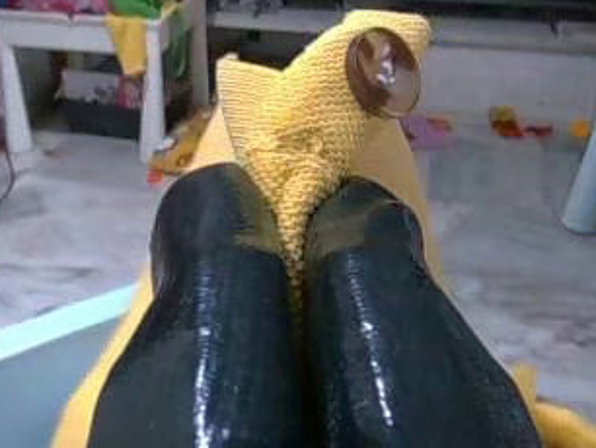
> how far is the pinched yellow cloth at (310, 119) from the spot at (509, 398) in real life
(in m)
0.040
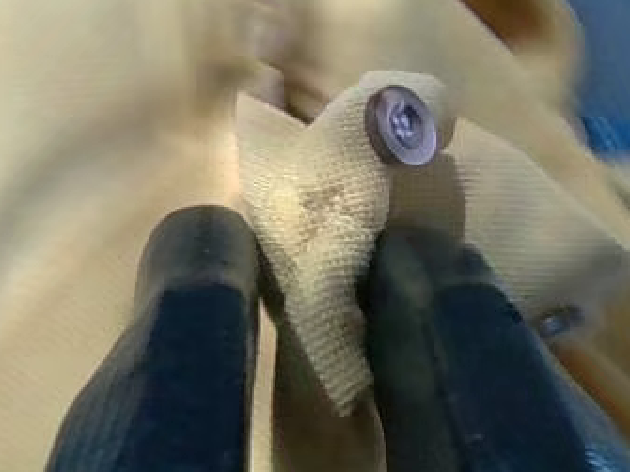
> how far is the spot at (488, 354) from the spot at (27, 190) in real life
(in m)
0.071
